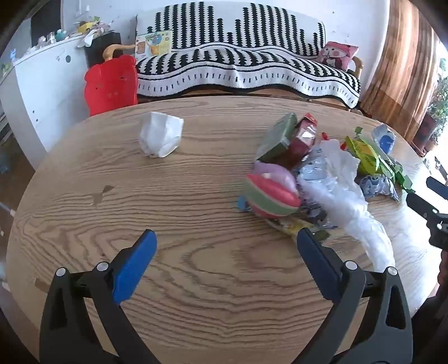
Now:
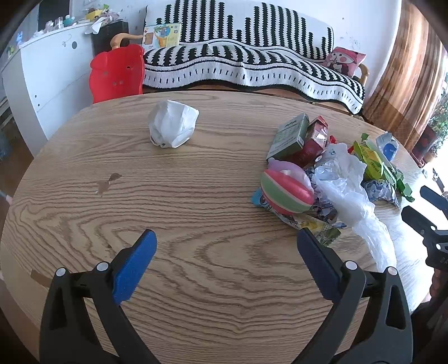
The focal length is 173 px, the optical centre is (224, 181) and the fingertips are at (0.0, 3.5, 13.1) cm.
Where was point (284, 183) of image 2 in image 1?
[265, 187]
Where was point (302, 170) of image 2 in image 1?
[287, 172]
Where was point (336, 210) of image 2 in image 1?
[325, 211]
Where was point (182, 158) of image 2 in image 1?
[170, 166]
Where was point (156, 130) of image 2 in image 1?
[144, 141]
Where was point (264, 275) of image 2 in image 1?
[251, 280]
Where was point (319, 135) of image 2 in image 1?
[305, 133]
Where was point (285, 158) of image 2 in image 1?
[272, 159]
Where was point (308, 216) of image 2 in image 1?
[296, 218]
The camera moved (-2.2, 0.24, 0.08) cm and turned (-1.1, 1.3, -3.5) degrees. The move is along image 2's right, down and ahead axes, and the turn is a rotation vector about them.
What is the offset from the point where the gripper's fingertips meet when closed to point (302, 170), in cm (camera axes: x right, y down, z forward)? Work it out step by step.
Match in image 1: (287, 172)
Lens distortion: too large to triangulate
Depth: about 15.8 cm
Right of the camera: about 7.7 cm
Down from the camera: about -1.1 cm
From the fingertips = (right, down, depth) - fingertips = (7.7, -1.1, 15.8) - (0.0, 3.5, 13.1) = (7.7, -4.6, 2.7) cm
Would closing now pinch that exact spot? no
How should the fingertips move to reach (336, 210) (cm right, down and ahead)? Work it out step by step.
Match in image 1: (325, 211)
Lens distortion: too large to triangulate
Depth: about 15.6 cm
Right of the camera: about 12.1 cm
Down from the camera: about 3.1 cm
From the fingertips = (right, down, depth) - fingertips = (12.1, 3.1, 15.6) - (0.0, 3.5, 13.1) = (12.1, -0.4, 2.5) cm
Would closing now pinch that exact spot? no
